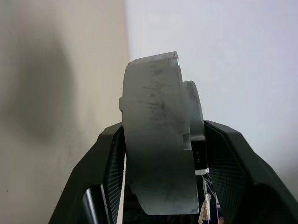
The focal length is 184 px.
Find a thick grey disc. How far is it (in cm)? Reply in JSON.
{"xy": [158, 140], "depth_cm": 7.8}
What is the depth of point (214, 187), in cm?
8.5
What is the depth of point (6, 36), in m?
0.117
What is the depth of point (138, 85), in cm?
8.9
